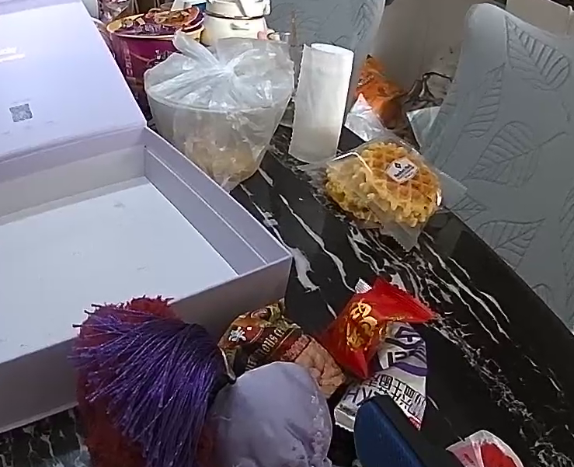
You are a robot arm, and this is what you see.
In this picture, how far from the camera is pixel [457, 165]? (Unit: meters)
0.723
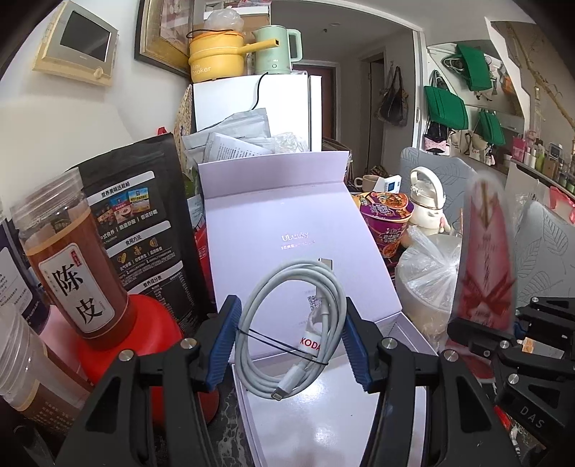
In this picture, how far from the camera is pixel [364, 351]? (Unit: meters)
0.074
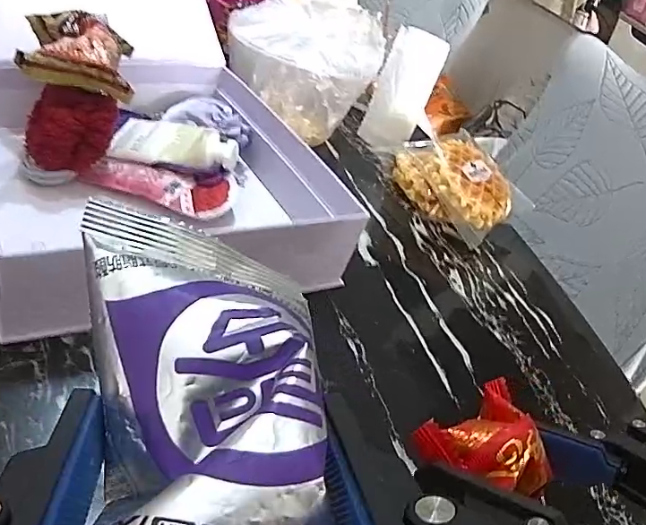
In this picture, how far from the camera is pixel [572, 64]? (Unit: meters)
0.736
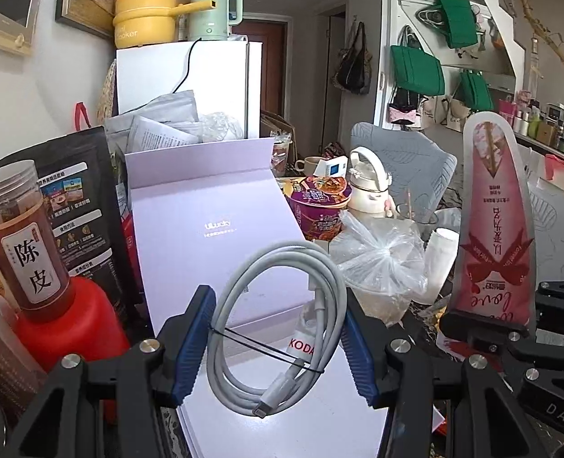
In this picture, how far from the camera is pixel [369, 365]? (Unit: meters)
0.074
